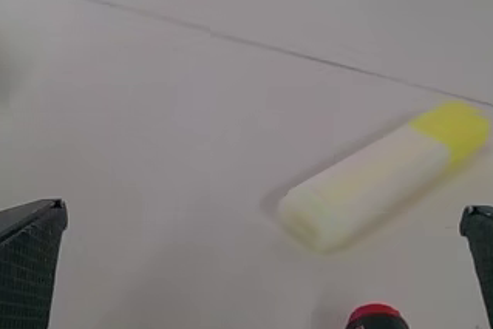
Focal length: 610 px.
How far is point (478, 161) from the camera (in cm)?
25.1
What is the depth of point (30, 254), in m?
0.09
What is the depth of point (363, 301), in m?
0.18
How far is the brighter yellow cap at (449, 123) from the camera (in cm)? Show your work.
True size ≈ 2.5 cm
Endpoints: (433, 108), (478, 149)
Size in pixels = sqrt((478 - 433)^2 + (149 - 108)^2) = 61 px
Depth = focal length * true size / size in pixels = 610 * 2.5 / 61 = 25.0 cm
